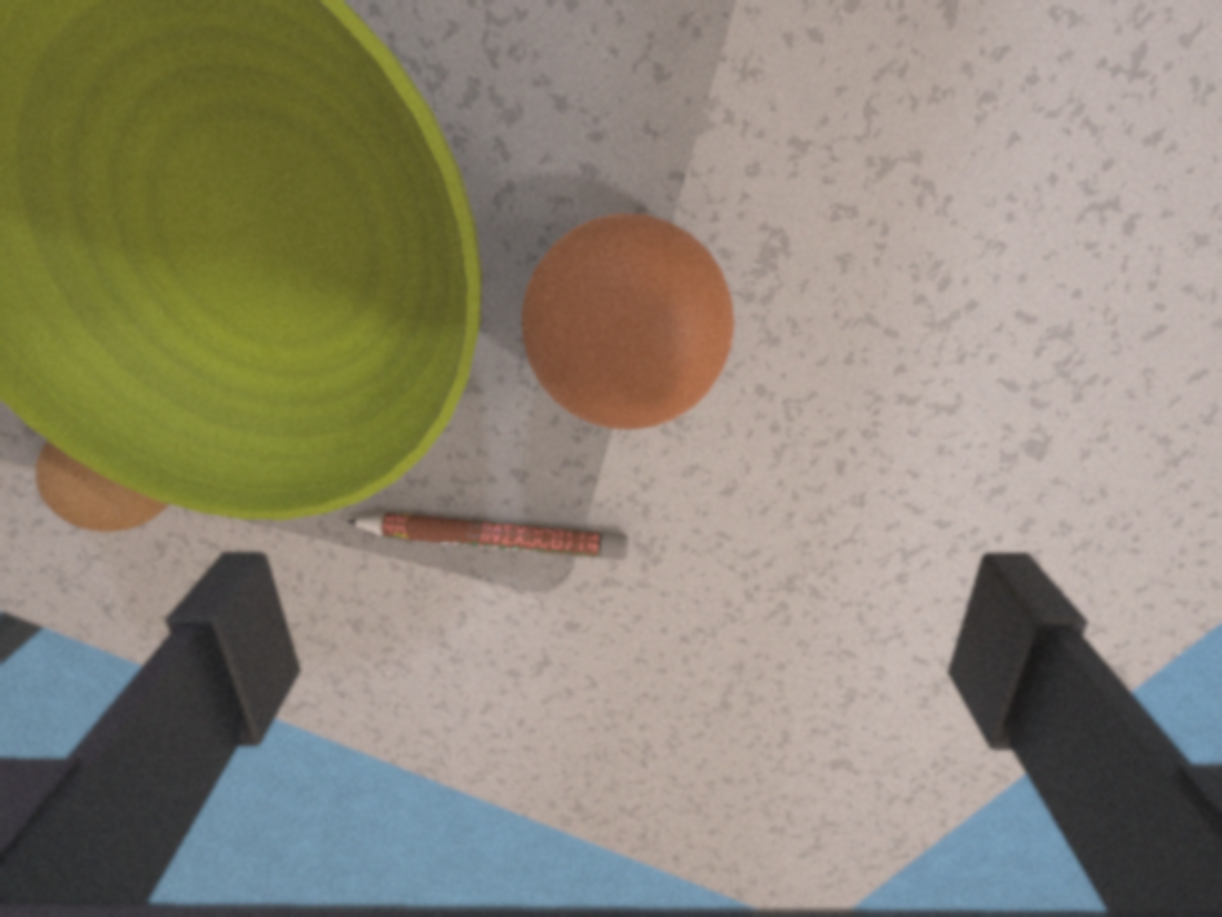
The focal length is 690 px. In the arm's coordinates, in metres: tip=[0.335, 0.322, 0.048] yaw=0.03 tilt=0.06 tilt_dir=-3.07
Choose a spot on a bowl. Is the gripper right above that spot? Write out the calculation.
Bowl: pixel (228, 251)
Going straight down, the gripper lands at: (641, 405)
Error right in the picture ~ -0.127 m
Error up in the picture ~ 0.027 m
Picture right, in the arm's axes = (cos(yaw), sin(yaw)) = (cos(0.03), sin(0.03)) = (1.000, 0.030)
Picture up, in the arm's axes = (-sin(yaw), cos(yaw)) = (-0.030, 1.000)
Move = error right * picture right + error up * picture up = -0.127 * (1.000, 0.030) + 0.027 * (-0.030, 1.000) = (-0.128, 0.023) m
New position = tip + move = (0.335, 0.322) + (-0.128, 0.023) = (0.207, 0.345) m
Length of the move = sqrt((-0.128)**2 + 0.023**2) = 0.130 m
Lined up (within 0.02 m)? 0.130 >= 0.02, so no
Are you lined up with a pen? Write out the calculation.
Pen: pixel (497, 535)
Going straight down, the gripper lands at: (641, 405)
Error right in the picture ~ -0.052 m
Error up in the picture ~ -0.071 m
Picture right, in the arm's axes = (cos(yaw), sin(yaw)) = (cos(0.03), sin(0.03)) = (1.000, 0.030)
Picture up, in the arm's axes = (-sin(yaw), cos(yaw)) = (-0.030, 1.000)
Move = error right * picture right + error up * picture up = -0.052 * (1.000, 0.030) + (-0.071) * (-0.030, 1.000) = (-0.050, -0.073) m
New position = tip + move = (0.335, 0.322) + (-0.050, -0.073) = (0.285, 0.249) m
Length of the move = sqrt((-0.050)**2 + (-0.073)**2) = 0.088 m
Lined up (within 0.02 m)? 0.088 >= 0.02, so no
